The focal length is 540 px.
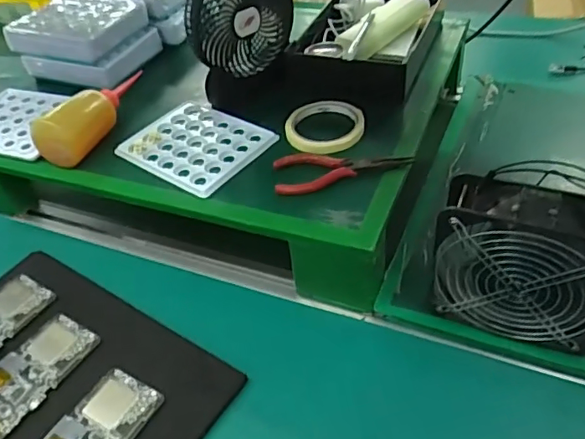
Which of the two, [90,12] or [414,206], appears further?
[90,12]

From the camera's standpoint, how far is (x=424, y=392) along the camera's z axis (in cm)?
51.4

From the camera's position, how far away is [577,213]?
464 mm

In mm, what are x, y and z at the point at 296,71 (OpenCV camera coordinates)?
(6, -198, 719)

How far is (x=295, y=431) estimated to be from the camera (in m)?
0.500

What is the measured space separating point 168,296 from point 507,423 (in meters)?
0.376

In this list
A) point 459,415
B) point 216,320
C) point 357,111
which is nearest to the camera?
point 459,415

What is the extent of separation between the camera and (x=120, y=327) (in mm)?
585

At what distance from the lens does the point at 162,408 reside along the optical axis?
0.511 m

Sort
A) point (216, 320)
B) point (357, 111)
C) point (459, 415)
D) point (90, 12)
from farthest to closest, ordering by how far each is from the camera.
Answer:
point (90, 12), point (357, 111), point (216, 320), point (459, 415)

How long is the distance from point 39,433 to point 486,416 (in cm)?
42.1

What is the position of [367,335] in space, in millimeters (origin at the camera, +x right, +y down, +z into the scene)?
(77, 118, 545)

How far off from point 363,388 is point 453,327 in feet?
0.352

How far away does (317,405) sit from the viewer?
0.510m

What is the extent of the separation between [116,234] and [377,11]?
0.470 m

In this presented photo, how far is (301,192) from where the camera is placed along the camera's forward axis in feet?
1.847

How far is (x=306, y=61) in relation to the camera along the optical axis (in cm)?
71.0

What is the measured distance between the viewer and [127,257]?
678 millimetres

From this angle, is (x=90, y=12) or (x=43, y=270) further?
(x=90, y=12)

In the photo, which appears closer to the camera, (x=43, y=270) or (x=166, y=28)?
(x=43, y=270)

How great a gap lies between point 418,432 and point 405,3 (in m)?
0.556

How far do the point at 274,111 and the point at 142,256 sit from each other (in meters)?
0.265

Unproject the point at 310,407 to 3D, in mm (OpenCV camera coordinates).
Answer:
(18, 179, 509)
